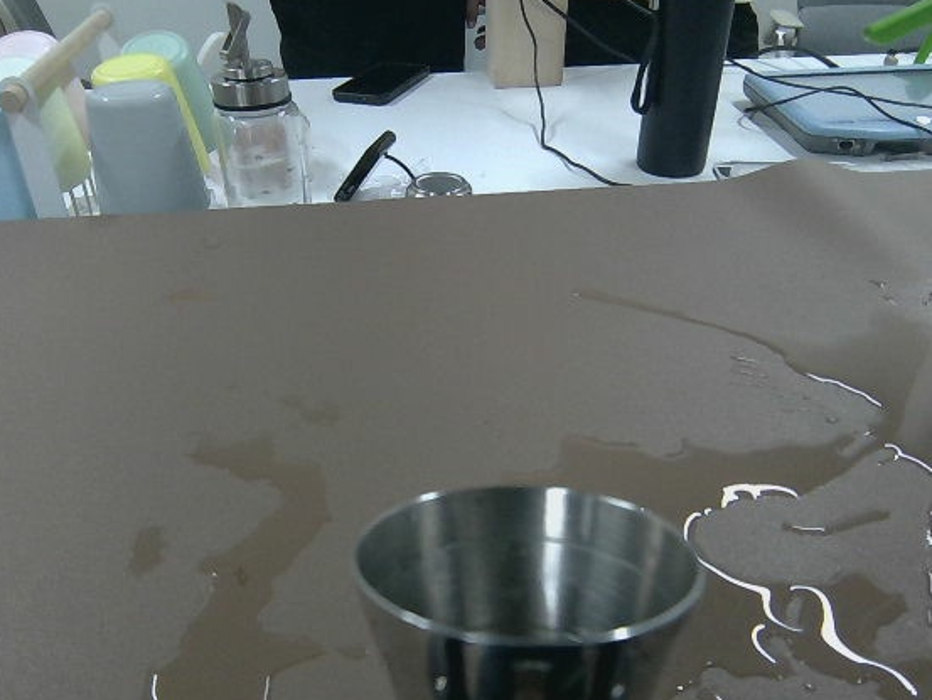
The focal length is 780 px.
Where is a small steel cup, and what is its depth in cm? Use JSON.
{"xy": [526, 609], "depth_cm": 19.4}
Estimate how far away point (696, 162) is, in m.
0.796
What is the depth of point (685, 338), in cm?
37.2
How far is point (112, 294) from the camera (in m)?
0.411
